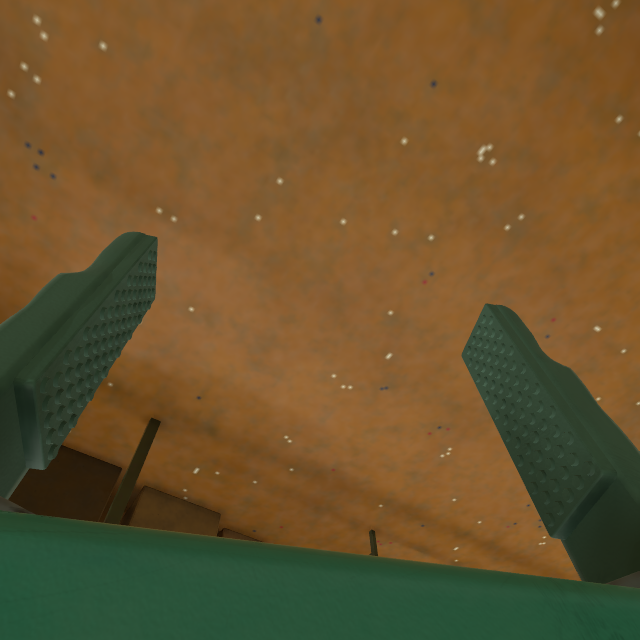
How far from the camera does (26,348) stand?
0.080 m

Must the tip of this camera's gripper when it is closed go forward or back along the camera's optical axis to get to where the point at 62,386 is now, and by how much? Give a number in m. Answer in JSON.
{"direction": "back", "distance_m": 0.060}

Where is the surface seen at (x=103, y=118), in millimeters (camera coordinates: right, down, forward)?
(-560, -522, 1161)

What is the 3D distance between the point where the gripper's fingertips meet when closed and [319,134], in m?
1.149

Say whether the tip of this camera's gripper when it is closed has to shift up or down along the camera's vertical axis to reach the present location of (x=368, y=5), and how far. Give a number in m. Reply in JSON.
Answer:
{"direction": "up", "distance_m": 0.726}

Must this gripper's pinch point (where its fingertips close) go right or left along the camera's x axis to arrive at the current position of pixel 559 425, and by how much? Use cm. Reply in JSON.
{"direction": "right", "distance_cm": 5.4}

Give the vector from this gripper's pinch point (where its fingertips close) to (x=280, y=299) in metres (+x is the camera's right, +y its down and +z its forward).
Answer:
(-0.127, -0.060, 1.293)

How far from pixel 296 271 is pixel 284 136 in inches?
15.44

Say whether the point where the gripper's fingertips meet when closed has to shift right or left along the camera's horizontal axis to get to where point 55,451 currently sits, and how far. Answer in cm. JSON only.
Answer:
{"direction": "left", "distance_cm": 5.2}

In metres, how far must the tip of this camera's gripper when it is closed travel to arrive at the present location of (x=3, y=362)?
0.090

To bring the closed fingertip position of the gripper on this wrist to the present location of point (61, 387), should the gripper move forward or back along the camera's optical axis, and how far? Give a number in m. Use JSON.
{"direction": "back", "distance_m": 0.061}

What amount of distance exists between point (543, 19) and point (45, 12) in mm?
1169

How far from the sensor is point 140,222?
4.278 ft

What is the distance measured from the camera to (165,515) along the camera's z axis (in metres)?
1.830

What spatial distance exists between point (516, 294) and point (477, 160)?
460 mm

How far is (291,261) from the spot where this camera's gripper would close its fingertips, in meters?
1.242

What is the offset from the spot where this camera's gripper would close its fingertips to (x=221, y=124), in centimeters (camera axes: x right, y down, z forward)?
(-25.8, -50.5, 102.6)

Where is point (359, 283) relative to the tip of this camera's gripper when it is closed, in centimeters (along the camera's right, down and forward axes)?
(12.4, -10.9, 126.7)

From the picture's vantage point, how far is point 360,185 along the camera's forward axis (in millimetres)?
1257

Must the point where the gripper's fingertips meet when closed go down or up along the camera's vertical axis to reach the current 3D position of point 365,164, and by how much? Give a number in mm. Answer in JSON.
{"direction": "up", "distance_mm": 420}
